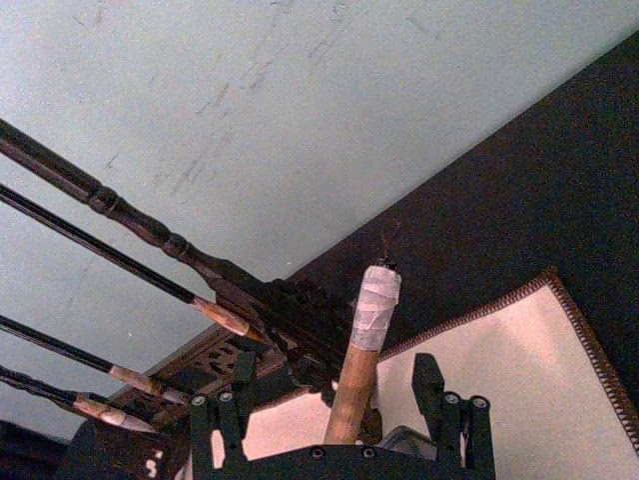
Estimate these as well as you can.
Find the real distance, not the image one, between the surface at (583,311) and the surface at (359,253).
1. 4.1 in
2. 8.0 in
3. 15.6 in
2

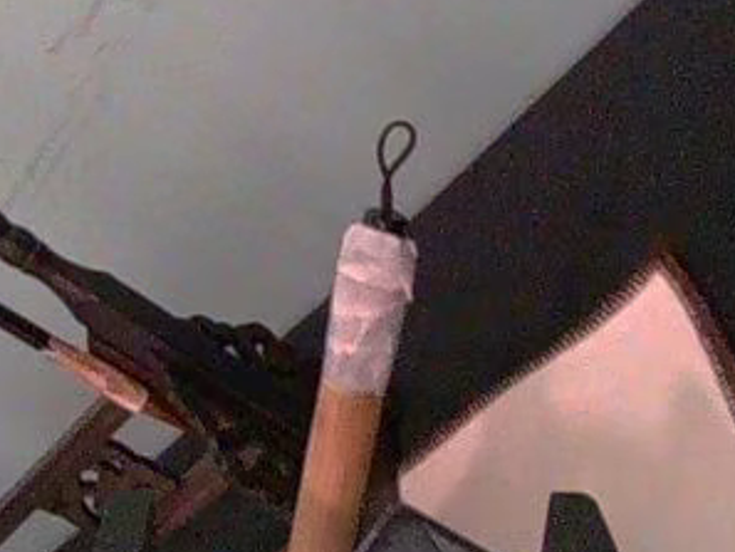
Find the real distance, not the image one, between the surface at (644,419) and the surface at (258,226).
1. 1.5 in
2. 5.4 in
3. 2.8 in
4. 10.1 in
4

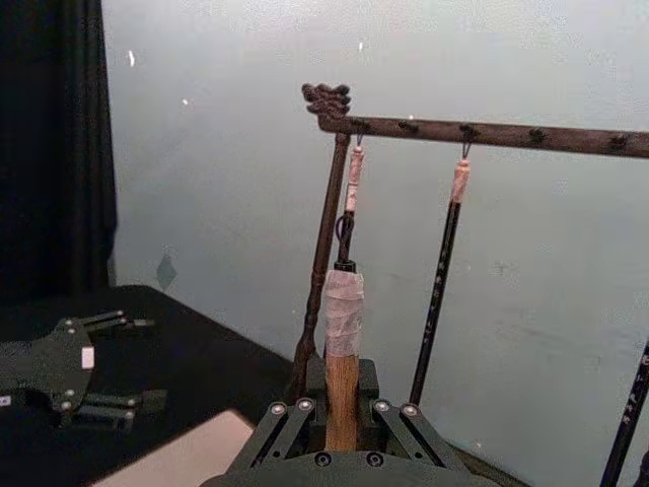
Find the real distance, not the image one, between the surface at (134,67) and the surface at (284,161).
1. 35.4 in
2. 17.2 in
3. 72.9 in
2

